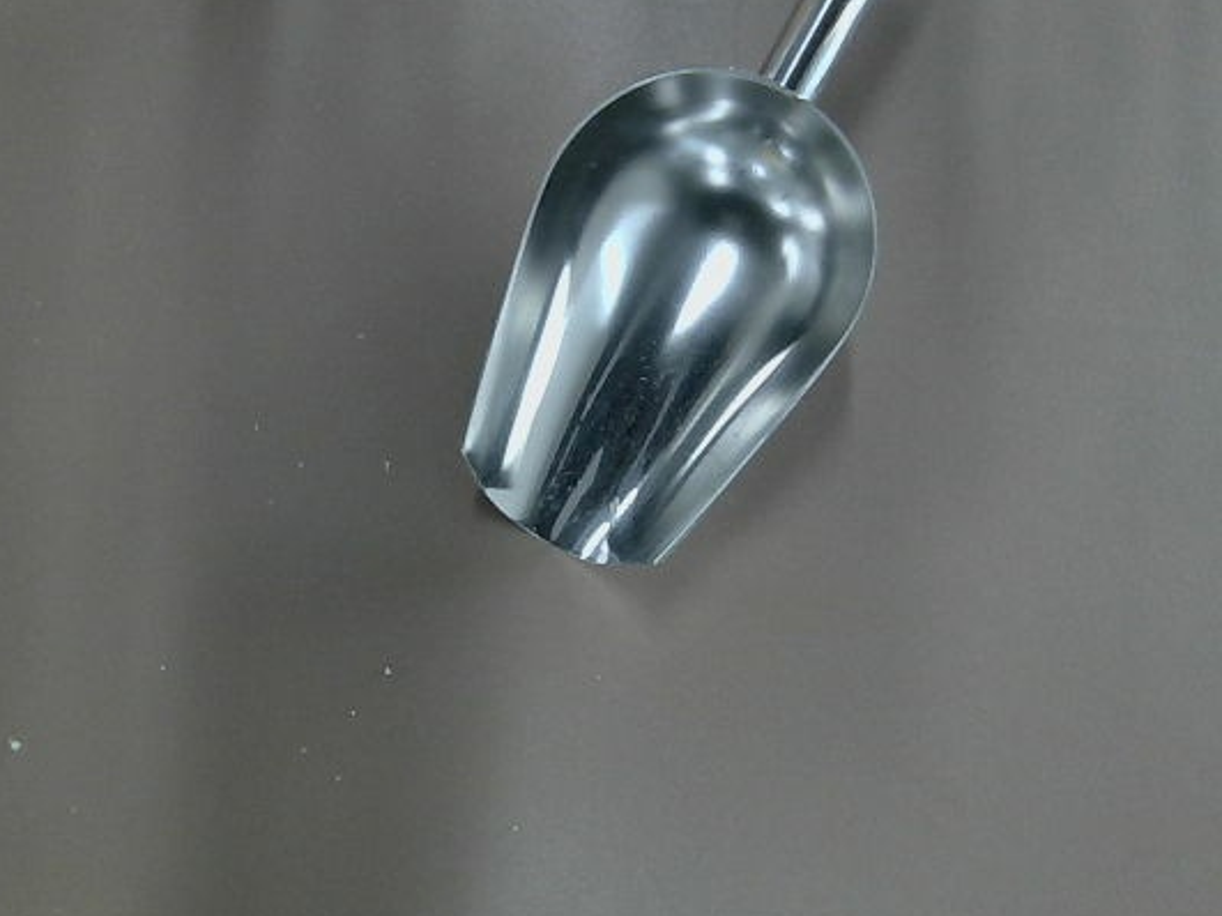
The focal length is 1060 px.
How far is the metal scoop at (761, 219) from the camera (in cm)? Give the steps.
Physical size ≈ 9.2 cm
Opposite edges: (560, 152), (872, 256)
Size in pixels = √((872 - 560)² + (256 - 152)²) = 329 px
Distance from the camera = focal length × physical size / size in pixels = 1060 × 9.2 / 329 = 29.6 cm
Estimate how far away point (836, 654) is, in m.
0.32
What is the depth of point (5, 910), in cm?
32.1
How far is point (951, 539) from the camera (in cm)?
32.4
